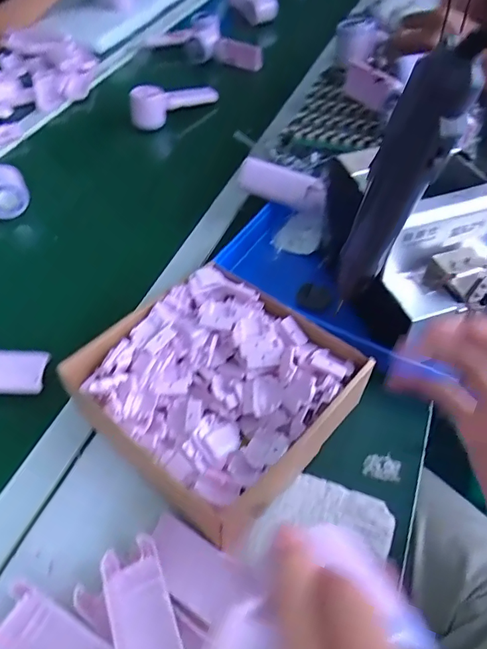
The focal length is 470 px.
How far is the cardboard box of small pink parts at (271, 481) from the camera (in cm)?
43.0
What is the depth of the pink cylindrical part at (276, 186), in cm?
59.1
